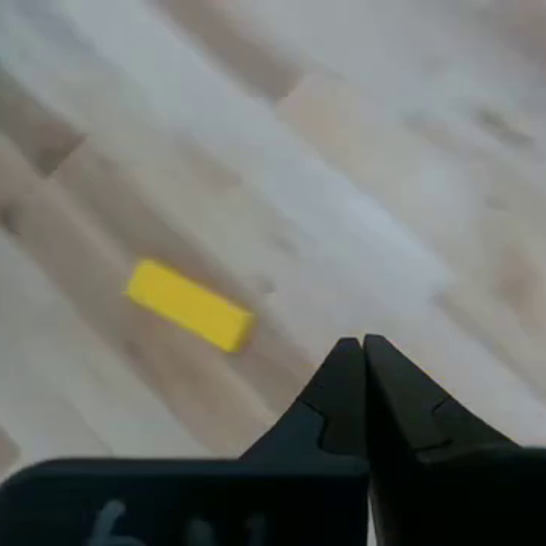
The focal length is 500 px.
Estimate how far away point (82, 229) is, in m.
0.31
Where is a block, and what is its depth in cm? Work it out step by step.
Position in the image: (160, 288)
Edge pixels: (134, 274), (246, 335)
Size in pixels = sqrt((246 - 134)^2 + (335 - 274)^2) = 128 px
Real size: about 7.8 cm
Depth = focal length * real size / size in pixels = 500 * 7.8 / 128 = 30.5 cm
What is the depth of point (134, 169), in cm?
31.1
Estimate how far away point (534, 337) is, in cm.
26.7
